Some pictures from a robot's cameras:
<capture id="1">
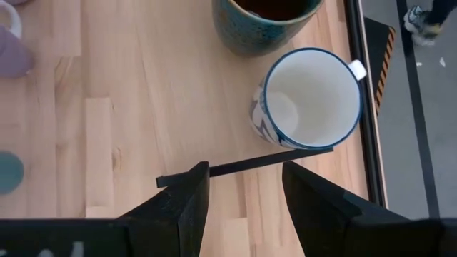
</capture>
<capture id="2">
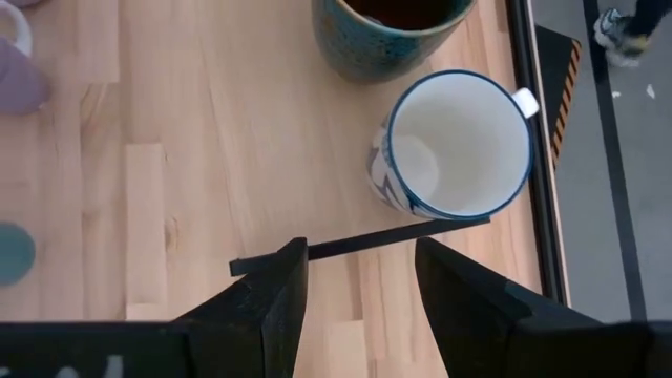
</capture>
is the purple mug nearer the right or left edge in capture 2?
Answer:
Left
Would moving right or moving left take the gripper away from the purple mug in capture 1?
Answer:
Right
